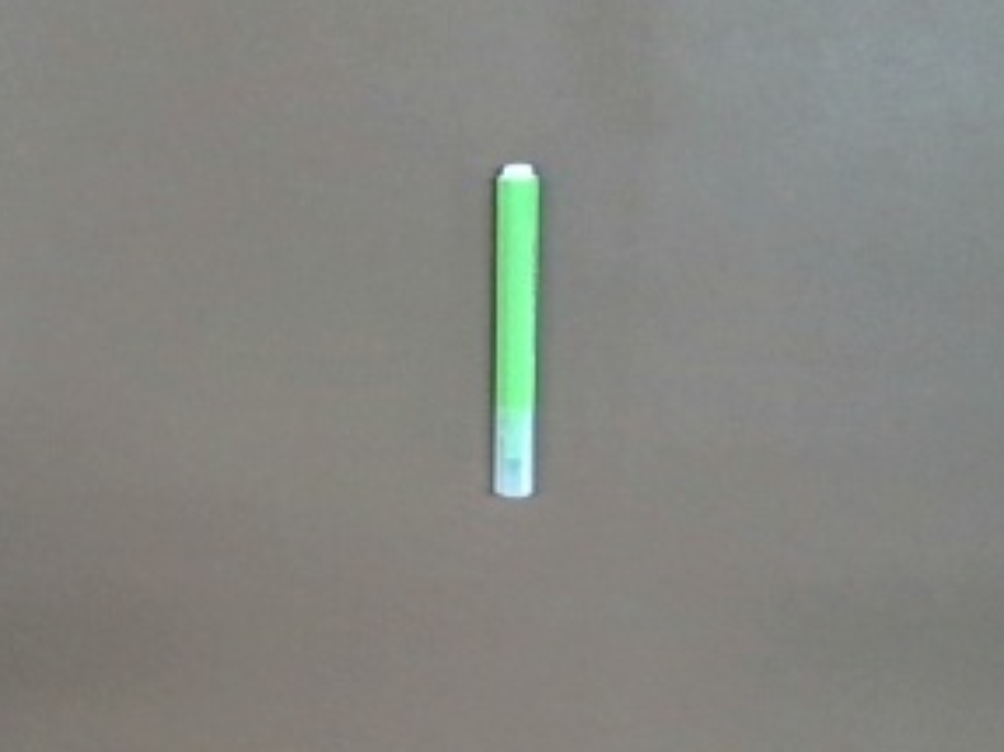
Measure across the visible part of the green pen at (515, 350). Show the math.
Actual size ≈ 13.2 cm
Opposite edges: (513, 495), (519, 166)
Size in pixels = √((519 − 513)² + (495 − 166)²) = 329 px
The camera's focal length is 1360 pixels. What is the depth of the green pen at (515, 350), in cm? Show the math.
Distance from the camera = focal length × actual size / size in pixels = 1360 × 13.2 / 329 = 54.6 cm
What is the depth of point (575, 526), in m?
0.56
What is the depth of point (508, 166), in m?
0.53
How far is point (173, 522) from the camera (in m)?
0.56
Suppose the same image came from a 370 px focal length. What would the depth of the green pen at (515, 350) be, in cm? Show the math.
Distance from the camera = focal length × actual size / size in pixels = 370 × 13.2 / 329 = 14.8 cm
